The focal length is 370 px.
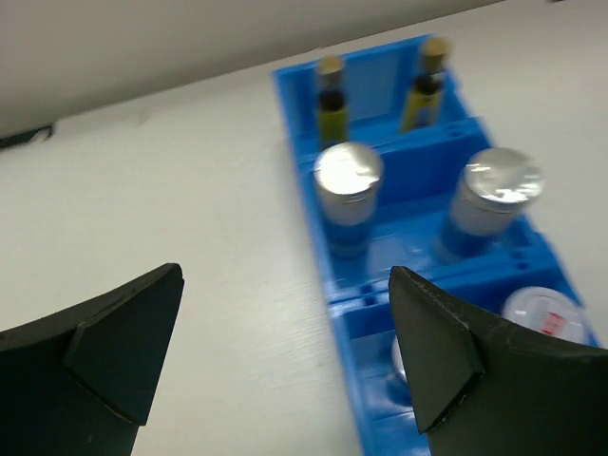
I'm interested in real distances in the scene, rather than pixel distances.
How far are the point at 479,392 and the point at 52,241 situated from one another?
59.0cm

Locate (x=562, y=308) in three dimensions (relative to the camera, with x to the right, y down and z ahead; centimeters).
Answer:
(22.6, 6.5, 31.3)

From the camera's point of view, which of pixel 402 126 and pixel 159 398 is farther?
pixel 402 126

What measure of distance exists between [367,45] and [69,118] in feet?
1.737

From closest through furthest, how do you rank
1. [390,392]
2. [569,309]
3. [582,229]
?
1. [569,309]
2. [390,392]
3. [582,229]

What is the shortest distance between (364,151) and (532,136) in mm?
335

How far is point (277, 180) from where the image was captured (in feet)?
1.730

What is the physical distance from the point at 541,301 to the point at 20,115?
2.566 feet

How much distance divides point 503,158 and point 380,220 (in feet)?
0.596

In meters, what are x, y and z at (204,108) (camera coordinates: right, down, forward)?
(-0.151, -0.202, 0.610)

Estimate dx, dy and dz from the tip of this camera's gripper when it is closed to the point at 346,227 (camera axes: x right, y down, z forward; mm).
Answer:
(52, -21, 205)

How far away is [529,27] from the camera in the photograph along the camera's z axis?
0.612 m

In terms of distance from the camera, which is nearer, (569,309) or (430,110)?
(569,309)

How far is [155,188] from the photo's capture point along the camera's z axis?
54.6 centimetres

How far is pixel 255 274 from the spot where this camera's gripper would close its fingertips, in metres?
0.323

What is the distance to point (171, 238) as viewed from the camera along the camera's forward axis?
1.651 ft

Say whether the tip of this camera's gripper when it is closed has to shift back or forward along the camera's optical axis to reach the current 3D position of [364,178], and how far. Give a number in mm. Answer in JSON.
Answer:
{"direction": "forward", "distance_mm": 163}

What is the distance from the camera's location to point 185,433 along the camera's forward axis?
0.393 meters

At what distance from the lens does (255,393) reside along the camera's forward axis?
1.322ft

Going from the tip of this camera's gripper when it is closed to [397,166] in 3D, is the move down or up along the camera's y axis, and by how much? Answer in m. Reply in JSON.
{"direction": "up", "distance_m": 0.088}

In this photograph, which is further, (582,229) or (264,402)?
(582,229)

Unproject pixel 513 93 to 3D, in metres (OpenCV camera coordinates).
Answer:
(0.323, -0.206, 0.551)

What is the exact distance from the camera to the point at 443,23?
2.104ft

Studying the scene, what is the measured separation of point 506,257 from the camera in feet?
1.066

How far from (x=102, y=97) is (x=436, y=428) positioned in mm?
706

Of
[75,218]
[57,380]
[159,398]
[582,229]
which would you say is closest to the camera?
[57,380]

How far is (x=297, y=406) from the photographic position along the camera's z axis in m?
0.393
